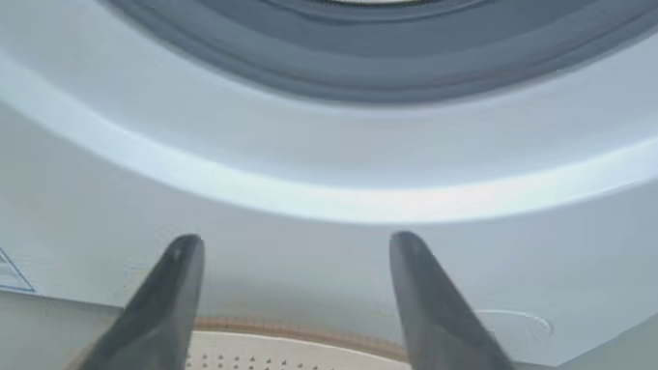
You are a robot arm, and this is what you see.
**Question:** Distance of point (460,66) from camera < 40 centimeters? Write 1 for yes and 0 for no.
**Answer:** 1

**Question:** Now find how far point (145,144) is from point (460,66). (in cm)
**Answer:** Roughly 18.7 centimeters in a straight line.

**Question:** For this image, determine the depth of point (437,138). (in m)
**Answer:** I'd say 0.280 meters.

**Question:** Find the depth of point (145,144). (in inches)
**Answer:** That's 11.4 inches.

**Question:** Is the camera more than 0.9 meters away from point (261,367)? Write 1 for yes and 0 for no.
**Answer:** 0

